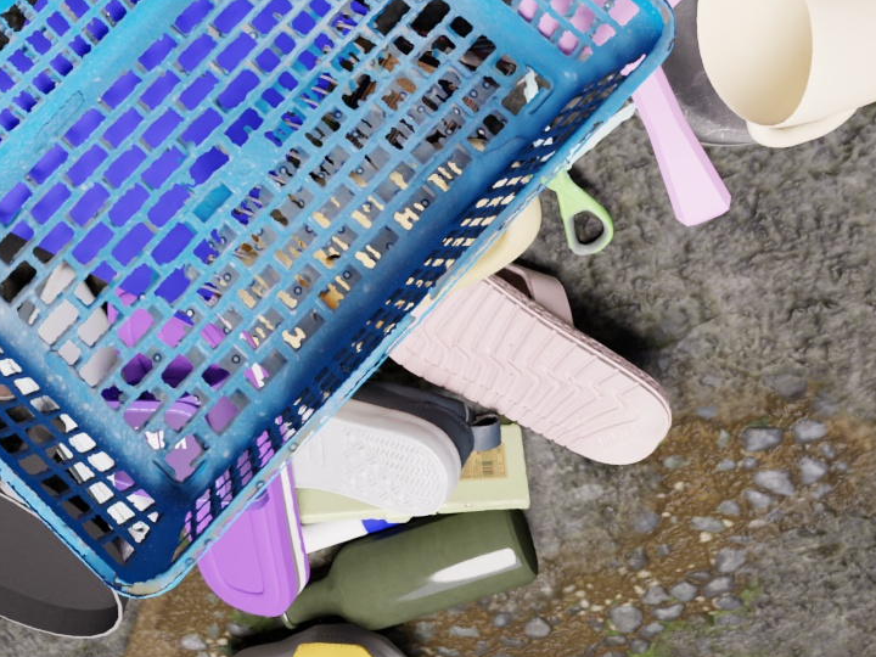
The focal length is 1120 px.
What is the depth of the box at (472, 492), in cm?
83.3
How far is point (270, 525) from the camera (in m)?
0.694
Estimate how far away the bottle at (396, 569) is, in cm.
88.3
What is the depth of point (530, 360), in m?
0.724
